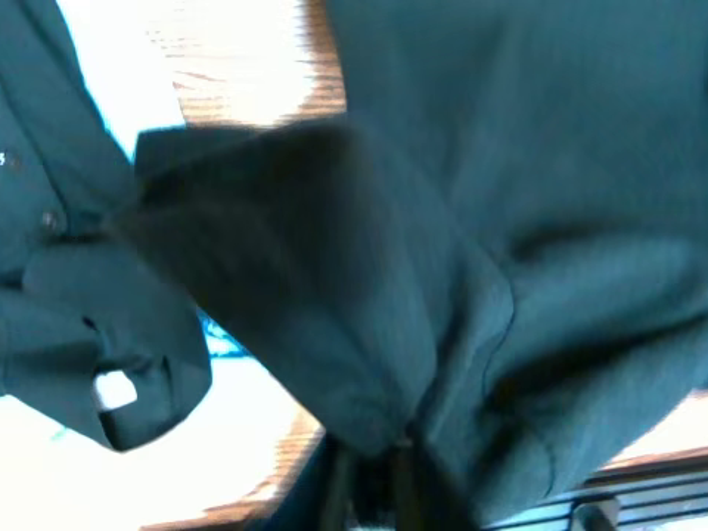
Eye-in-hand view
1. please estimate depth for point (77, 488)
The distance from the camera to point (77, 488) is 38.9 cm.
2. Tell me which of point (316, 483) and point (280, 474) sits nearer to the lens.
Of point (280, 474) and point (316, 483), the one nearer the lens is point (316, 483).
3. distance from point (77, 488) to point (280, 474)?
Taking depth into account, point (77, 488) and point (280, 474) are 16.0 cm apart.
4. How far off is point (397, 84) from point (213, 465)?
A straight line from point (213, 465) to point (397, 84) would be 32.6 cm long.
5. Tell me the distance from the viewpoint to point (213, 465).
In camera coordinates, point (213, 465) has a depth of 39.6 cm.
6. Estimate the distance between the camera and point (81, 379).
The camera sees point (81, 379) at a depth of 32.7 cm.
7. Measure how far point (81, 379) and point (146, 278) are from each other.
The segment joining point (81, 379) and point (146, 278) has a length of 8.7 cm.
